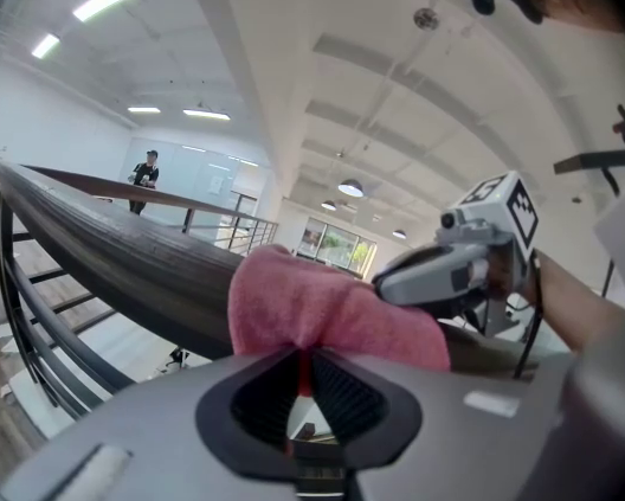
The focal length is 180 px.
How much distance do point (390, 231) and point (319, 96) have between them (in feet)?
17.00

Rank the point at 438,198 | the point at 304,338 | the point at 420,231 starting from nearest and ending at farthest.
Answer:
1. the point at 304,338
2. the point at 438,198
3. the point at 420,231

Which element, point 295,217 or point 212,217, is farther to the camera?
point 295,217

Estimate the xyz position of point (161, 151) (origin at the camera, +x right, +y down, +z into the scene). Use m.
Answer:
(-4.231, -2.902, 3.766)

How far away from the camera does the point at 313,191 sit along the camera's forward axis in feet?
22.24

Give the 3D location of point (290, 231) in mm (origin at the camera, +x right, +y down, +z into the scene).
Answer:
(-843, -741, 6882)

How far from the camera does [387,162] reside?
425.7 cm

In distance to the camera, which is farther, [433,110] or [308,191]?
[308,191]

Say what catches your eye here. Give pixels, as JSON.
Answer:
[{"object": "cloth", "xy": [327, 309]}, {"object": "handrail", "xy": [108, 254]}]

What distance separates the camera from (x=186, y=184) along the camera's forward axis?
3.95m

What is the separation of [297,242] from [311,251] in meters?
0.66

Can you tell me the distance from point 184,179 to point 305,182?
13.938 feet

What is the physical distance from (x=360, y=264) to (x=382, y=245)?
45.90 inches

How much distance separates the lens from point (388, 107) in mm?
2596

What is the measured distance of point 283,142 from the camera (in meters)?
2.87

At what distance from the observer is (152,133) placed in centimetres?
362.1

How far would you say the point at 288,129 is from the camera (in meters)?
2.81

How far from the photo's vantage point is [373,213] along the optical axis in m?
6.53
